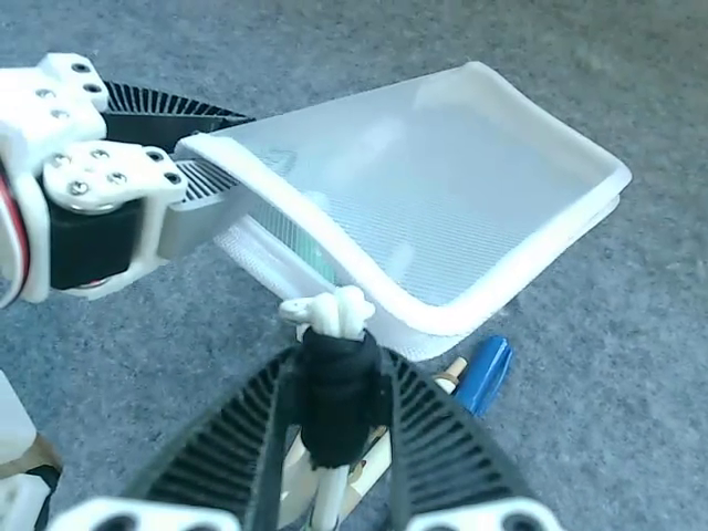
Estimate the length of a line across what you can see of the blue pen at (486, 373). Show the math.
True size ≈ 1.8 cm
Opposite edges: (468, 363), (501, 382)
Size in the image = √((501 − 468)² + (382 − 363)²) = 38 px
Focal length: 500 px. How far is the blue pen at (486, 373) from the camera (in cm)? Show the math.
Depth = focal length × true size / size in the image = 500 × 1.8 / 38 = 23.7 cm
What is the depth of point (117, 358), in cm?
25.1
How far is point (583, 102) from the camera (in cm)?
33.7
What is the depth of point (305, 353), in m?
0.116
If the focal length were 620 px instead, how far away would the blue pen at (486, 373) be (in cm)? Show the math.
Depth = focal length × true size / size in the image = 620 × 1.8 / 38 = 29.4 cm
